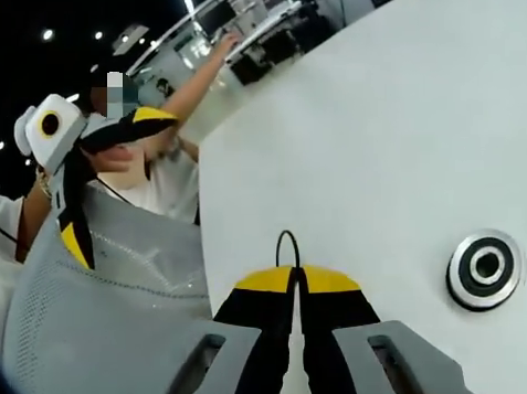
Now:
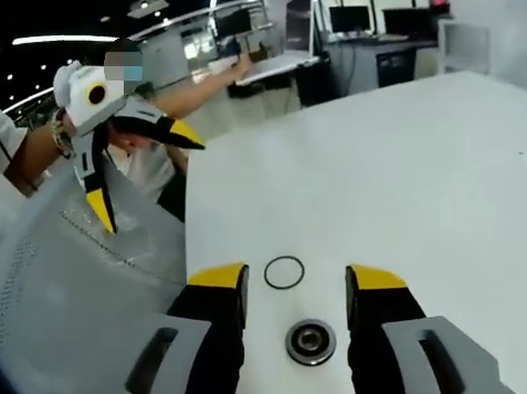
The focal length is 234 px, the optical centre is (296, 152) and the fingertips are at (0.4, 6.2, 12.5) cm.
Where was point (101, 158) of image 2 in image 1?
[82, 190]
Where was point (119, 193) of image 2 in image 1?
[112, 220]
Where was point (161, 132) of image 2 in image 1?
[129, 129]
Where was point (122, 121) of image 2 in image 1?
[89, 140]
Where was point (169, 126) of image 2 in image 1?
[131, 117]
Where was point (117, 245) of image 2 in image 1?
[129, 275]
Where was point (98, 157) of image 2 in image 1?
[77, 189]
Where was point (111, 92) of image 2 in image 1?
[63, 115]
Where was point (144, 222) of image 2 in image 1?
[151, 240]
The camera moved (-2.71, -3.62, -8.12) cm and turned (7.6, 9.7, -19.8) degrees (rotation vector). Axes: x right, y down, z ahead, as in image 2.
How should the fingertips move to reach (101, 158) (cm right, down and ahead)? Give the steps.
Match in image 1: (82, 190)
Lens distortion: too large to triangulate
Depth ≈ 19.9 cm
Right of the camera ≈ -22.5 cm
Down from the camera ≈ 0.7 cm
Offset = (right, down, depth) − fingertips = (-22.5, 0.7, 19.9) − (0.4, 6.2, 12.5) = (-22.9, -5.5, 7.4) cm
Is that point where the fingertips would close? no
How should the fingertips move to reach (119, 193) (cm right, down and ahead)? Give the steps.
Match in image 1: (112, 220)
Lens distortion: too large to triangulate
Depth ≈ 24.5 cm
Right of the camera ≈ -23.8 cm
Down from the camera ≈ 5.6 cm
Offset = (right, down, depth) − fingertips = (-23.8, 5.6, 24.5) − (0.4, 6.2, 12.5) = (-24.2, -0.6, 12.0) cm
Is that point where the fingertips would close? no
